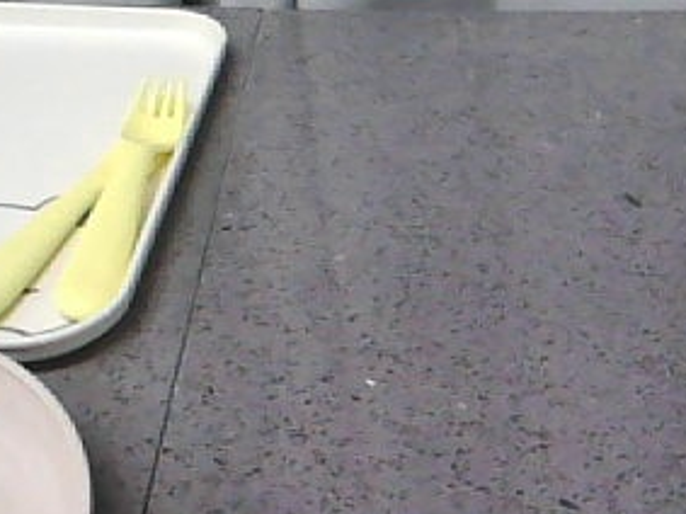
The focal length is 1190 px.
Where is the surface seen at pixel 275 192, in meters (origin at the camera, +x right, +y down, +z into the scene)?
(-0.027, -0.026, 0.492)

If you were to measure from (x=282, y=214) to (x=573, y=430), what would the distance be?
6.32 inches

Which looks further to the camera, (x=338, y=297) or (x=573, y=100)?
(x=573, y=100)

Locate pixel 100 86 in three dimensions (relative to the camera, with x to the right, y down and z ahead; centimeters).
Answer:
(-11.1, -7.8, 56.4)

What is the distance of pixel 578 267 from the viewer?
1.460 ft

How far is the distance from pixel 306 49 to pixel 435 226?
0.170 meters

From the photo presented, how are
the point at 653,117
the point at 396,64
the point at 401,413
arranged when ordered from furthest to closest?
the point at 396,64
the point at 653,117
the point at 401,413

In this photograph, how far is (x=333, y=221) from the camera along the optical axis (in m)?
0.472

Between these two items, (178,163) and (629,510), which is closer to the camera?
(629,510)

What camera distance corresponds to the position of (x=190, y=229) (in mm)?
470

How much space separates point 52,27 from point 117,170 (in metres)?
0.163

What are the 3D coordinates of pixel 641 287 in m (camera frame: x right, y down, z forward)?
(0.110, 0.011, 0.434)

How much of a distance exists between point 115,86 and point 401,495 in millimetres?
287

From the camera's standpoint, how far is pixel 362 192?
19.33 inches

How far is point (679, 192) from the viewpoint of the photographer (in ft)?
1.600

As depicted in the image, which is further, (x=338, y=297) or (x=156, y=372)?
(x=338, y=297)

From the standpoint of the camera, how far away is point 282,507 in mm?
348

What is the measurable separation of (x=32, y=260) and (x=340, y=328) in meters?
0.114

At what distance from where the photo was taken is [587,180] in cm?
49.6

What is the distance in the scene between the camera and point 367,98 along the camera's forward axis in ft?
1.838

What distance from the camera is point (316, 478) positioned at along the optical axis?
0.357m

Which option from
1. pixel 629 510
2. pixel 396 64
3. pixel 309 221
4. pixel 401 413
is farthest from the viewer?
pixel 396 64

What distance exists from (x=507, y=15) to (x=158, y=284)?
28.8 cm
